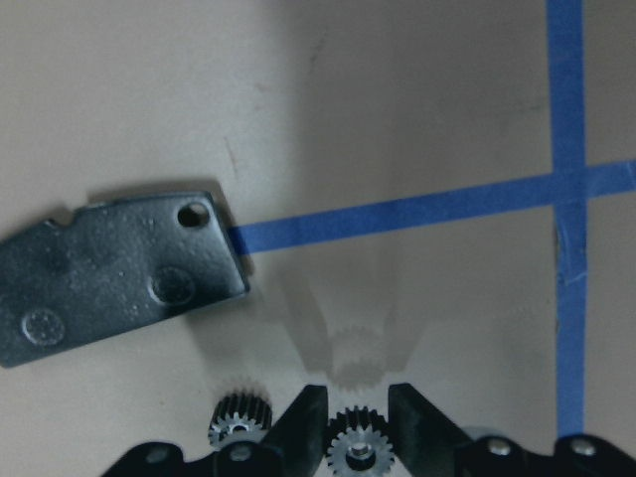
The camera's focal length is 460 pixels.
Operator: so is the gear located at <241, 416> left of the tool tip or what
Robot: Yes.
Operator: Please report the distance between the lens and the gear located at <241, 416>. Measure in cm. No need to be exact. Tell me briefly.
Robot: Estimated at 16 cm.
